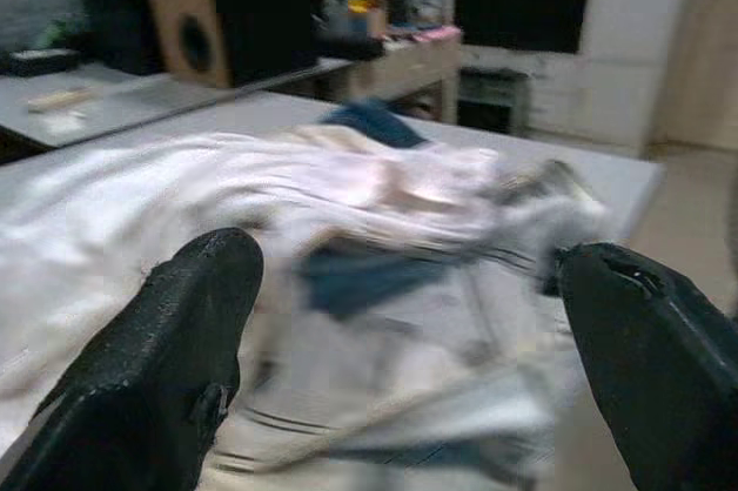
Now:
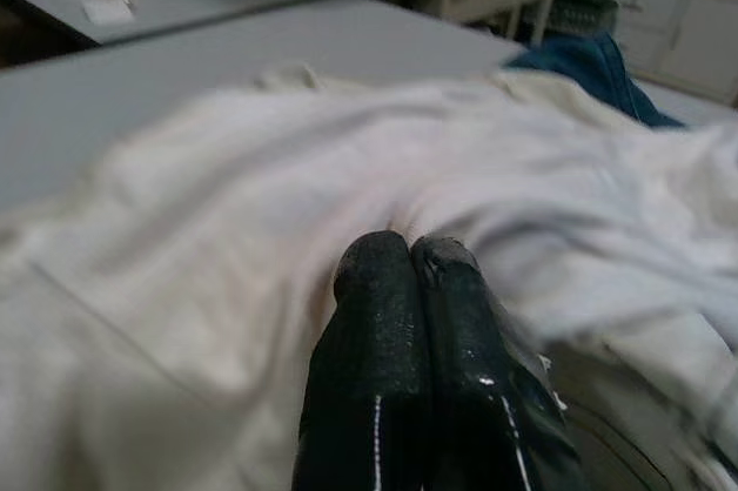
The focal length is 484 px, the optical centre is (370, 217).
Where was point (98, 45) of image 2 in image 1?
[51, 149]
